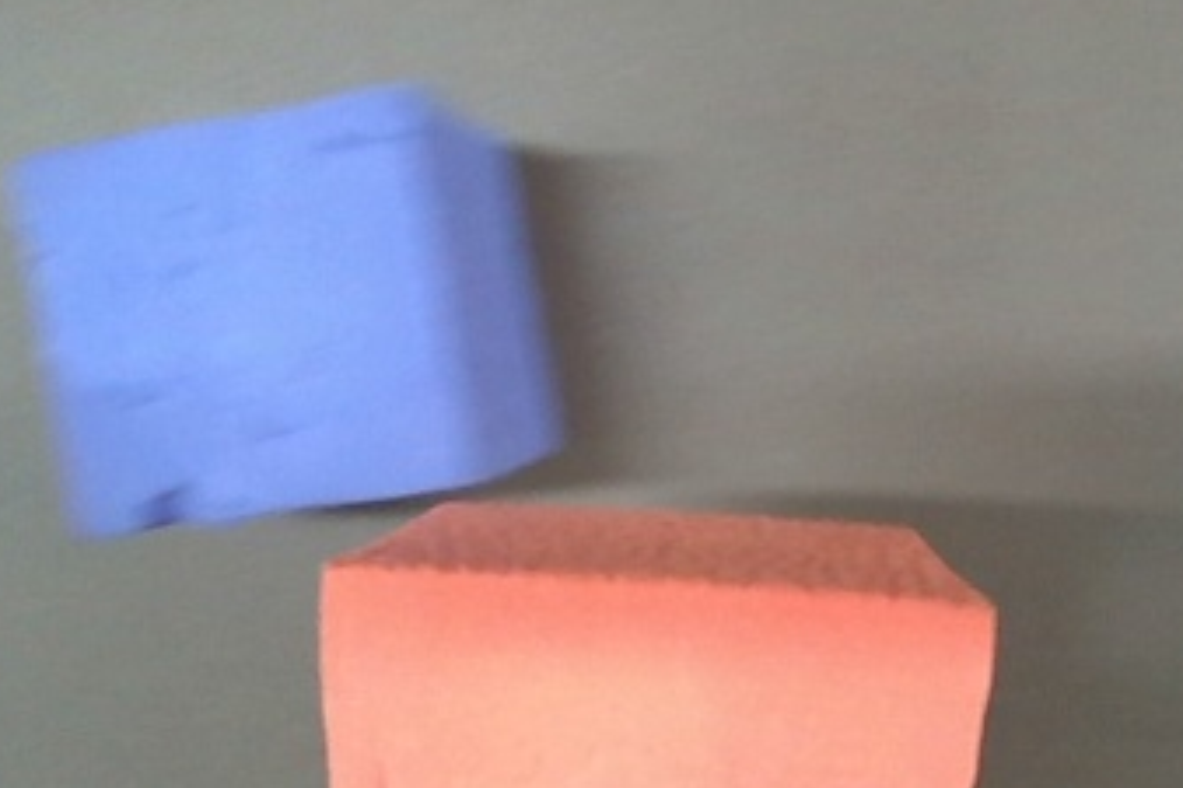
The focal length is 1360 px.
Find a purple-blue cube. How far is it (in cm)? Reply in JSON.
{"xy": [285, 299], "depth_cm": 19.6}
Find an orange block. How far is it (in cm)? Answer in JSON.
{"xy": [656, 754], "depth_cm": 12.2}
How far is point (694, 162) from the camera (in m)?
0.25
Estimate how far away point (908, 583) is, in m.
0.13
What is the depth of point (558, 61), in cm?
25.1
